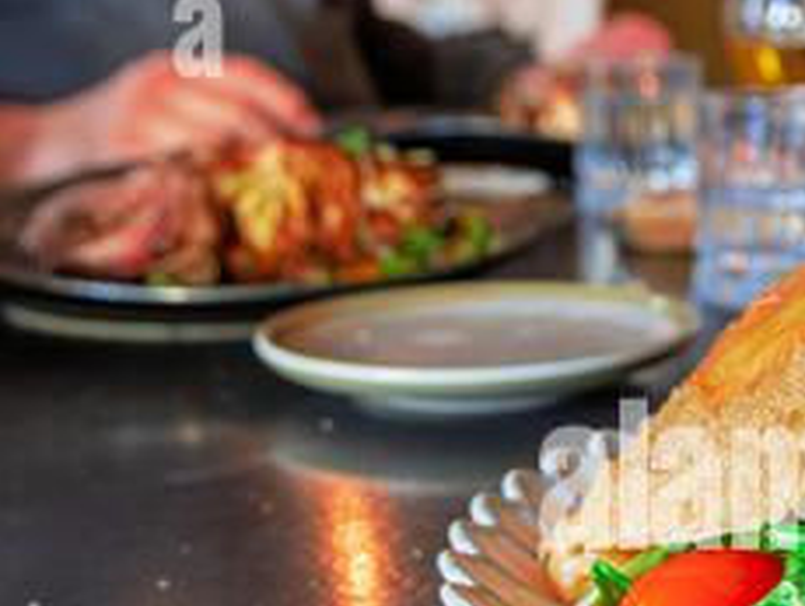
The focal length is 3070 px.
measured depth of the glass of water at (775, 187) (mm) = 1034
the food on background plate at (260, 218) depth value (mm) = 1043
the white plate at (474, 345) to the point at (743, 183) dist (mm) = 163
